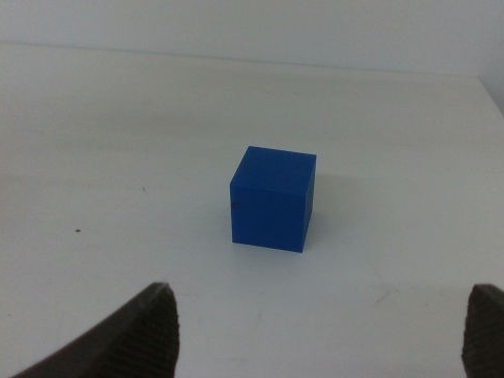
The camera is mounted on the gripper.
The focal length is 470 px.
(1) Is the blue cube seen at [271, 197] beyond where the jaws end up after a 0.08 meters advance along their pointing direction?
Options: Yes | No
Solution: Yes
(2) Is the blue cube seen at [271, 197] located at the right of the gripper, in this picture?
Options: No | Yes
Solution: No
